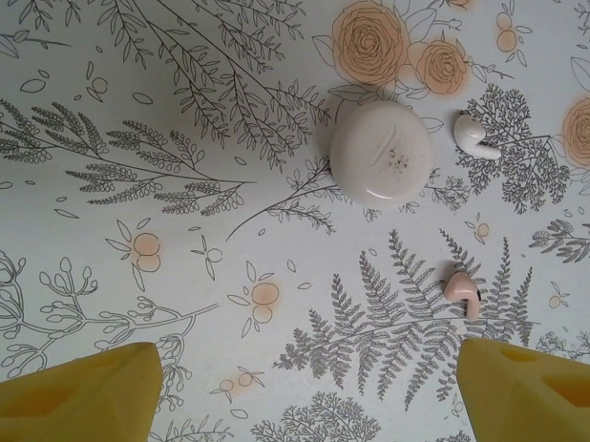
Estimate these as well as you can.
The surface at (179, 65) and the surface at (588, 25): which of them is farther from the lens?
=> The surface at (588, 25).
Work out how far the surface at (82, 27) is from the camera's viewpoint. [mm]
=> 147 mm.
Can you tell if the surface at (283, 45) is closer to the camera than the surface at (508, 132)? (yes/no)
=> Yes.
